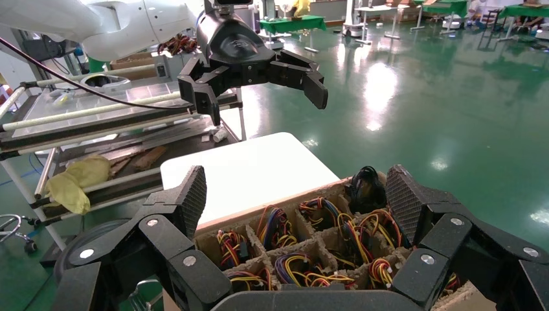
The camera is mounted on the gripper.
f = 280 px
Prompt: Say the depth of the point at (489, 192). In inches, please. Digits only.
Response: 78.8

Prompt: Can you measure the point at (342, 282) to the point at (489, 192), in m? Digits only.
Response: 2.177

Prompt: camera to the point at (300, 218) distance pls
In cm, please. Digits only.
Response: 49.4

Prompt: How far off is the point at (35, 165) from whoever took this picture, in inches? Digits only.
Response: 92.4

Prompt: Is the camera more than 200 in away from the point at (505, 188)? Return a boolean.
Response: false

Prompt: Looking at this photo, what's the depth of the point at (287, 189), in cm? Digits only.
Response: 98.0

